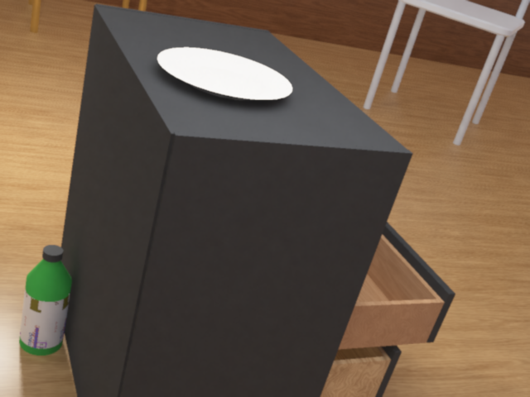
direct distance the bottle at (45, 304)–the spot at pixel (83, 11) = 2.166 meters
direct distance the plate at (224, 74)–the spot at pixel (66, 346) = 0.559 meters
direct distance the spot at pixel (146, 244)–the spot at pixel (462, 201) = 1.578 meters
direct distance the spot at pixel (248, 80)–the spot at pixel (32, 322) = 0.528 meters
the bottle at (45, 304) depth = 1.064 meters
